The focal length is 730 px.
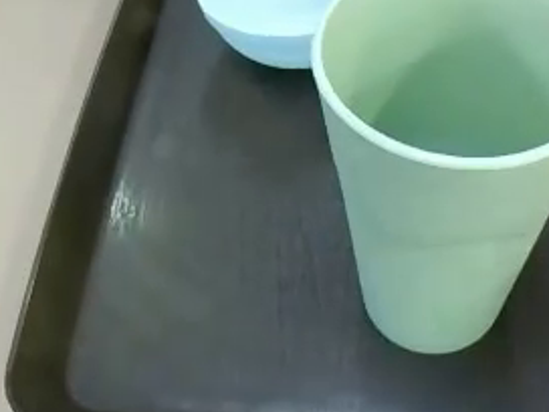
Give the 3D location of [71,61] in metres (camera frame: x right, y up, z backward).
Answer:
(-0.133, 0.098, -0.467)

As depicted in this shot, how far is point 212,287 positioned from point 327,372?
0.072 meters

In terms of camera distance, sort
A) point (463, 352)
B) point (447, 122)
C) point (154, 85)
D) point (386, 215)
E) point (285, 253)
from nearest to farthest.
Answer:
1. point (386, 215)
2. point (447, 122)
3. point (463, 352)
4. point (285, 253)
5. point (154, 85)

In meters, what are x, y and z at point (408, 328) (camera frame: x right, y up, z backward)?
(0.055, -0.050, -0.295)

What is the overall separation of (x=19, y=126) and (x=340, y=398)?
10.56 inches

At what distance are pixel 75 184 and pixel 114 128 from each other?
4.9cm

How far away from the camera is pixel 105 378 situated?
1.097ft

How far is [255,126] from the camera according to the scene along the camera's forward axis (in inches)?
15.89

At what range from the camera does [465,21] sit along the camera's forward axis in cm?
23.6

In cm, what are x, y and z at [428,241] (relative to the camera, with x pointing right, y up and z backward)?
(4.6, -1.0, -21.8)

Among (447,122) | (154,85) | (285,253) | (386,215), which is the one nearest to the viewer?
(386,215)

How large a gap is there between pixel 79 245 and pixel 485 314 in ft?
0.677

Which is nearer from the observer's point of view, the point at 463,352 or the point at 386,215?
the point at 386,215

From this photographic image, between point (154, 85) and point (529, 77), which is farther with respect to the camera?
point (154, 85)

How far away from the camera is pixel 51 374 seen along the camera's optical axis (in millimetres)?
333

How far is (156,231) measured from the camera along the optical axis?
1.233 feet

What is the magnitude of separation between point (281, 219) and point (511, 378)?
0.449ft

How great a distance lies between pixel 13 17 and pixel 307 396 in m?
0.363

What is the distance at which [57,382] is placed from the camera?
33.4 cm

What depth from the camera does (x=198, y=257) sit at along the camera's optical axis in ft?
1.190

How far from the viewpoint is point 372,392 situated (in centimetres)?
31.2

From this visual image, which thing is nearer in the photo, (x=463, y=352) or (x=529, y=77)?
(x=529, y=77)

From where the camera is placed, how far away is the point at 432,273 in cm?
24.0
